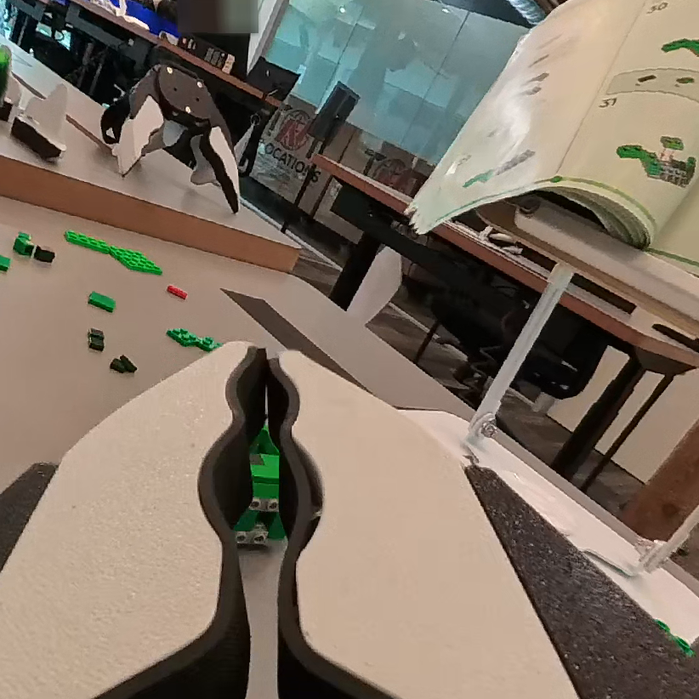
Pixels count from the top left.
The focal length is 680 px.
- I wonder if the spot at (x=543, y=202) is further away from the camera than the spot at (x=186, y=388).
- Yes
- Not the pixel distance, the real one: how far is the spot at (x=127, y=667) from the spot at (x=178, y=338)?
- 376 millimetres
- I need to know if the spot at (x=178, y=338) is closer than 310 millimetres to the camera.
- No
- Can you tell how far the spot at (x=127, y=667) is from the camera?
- 63 millimetres
